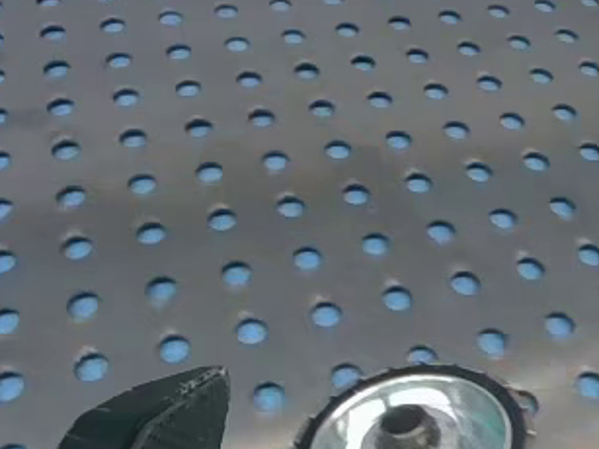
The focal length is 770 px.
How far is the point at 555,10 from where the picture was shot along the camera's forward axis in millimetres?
285

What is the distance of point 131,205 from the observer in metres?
0.232

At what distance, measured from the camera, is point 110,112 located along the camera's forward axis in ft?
0.845

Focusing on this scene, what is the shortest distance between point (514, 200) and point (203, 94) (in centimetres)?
10.6

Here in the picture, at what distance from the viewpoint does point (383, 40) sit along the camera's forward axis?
10.89 inches

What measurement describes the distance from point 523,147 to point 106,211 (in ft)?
0.419

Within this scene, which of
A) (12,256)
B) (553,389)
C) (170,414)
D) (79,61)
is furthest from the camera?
(79,61)

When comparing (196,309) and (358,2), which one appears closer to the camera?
(196,309)

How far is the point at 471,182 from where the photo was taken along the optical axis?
0.231m

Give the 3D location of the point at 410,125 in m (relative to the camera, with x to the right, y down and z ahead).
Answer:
(0.036, -0.031, 0.248)

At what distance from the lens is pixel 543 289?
0.205 meters

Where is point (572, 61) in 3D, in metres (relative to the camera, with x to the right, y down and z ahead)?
(0.096, -0.057, 0.266)

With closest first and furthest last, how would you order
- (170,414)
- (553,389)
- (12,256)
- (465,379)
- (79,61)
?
(170,414)
(465,379)
(553,389)
(12,256)
(79,61)

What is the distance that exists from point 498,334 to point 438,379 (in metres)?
0.058

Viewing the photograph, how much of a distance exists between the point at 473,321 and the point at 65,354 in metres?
0.105

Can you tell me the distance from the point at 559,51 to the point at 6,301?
0.196m

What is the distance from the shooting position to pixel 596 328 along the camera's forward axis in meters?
0.196

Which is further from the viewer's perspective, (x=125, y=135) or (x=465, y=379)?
(x=125, y=135)

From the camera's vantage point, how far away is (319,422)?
5.72 inches

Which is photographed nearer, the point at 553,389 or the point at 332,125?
the point at 553,389

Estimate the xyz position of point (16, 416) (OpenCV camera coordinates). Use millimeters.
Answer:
(-68, 47, 192)

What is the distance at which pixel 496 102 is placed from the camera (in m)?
0.254

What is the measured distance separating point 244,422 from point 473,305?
0.068 meters
